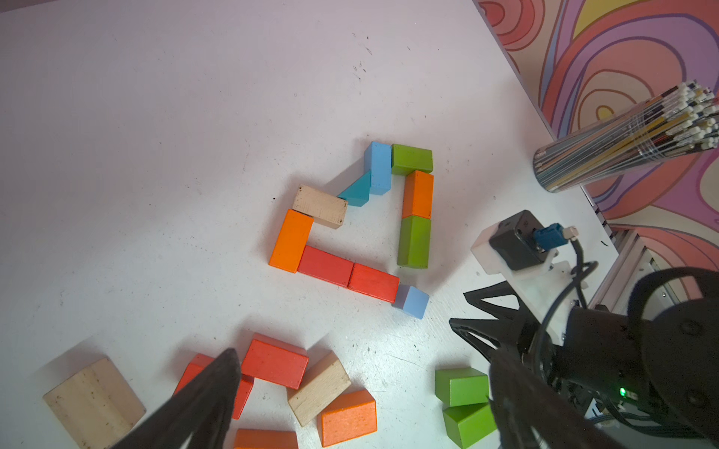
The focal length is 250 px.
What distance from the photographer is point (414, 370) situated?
0.32 metres

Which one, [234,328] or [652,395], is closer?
[652,395]

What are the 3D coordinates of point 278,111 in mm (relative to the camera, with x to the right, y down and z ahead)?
(-104, -129, 317)

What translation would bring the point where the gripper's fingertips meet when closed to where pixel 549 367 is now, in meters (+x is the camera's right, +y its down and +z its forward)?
(0.148, 0.058, 0.101)

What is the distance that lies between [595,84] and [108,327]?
30.64 inches

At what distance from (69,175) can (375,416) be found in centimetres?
37.5

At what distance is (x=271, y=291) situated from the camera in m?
0.28

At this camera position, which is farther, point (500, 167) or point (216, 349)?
point (500, 167)

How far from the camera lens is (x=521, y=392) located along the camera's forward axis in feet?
0.25

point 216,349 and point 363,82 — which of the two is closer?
point 216,349

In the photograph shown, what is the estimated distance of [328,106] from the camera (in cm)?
34.1

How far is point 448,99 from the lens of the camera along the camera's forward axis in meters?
0.42

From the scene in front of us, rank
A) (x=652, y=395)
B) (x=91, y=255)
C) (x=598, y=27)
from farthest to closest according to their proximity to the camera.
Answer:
(x=598, y=27) > (x=91, y=255) > (x=652, y=395)

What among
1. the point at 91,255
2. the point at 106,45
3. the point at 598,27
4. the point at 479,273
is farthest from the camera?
the point at 598,27

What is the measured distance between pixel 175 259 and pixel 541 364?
34.0cm

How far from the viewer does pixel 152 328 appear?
0.24 meters

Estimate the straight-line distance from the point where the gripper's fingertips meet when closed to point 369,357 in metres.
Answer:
0.23

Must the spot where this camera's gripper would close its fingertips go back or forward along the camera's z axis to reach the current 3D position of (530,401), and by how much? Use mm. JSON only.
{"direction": "back", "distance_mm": 24}

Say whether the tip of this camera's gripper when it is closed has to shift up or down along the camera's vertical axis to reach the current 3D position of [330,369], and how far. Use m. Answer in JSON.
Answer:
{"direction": "down", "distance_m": 0.092}

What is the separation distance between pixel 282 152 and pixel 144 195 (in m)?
0.15

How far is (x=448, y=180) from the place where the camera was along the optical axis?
387mm

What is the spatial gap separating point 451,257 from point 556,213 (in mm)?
251

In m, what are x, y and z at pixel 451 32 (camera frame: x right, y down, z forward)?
(0.162, -0.313, 0.447)

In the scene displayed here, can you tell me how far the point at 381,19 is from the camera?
15.69 inches

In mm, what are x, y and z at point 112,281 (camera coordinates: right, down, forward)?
(-232, 53, 234)

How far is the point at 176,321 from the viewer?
245mm

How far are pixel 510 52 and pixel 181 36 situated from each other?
609mm
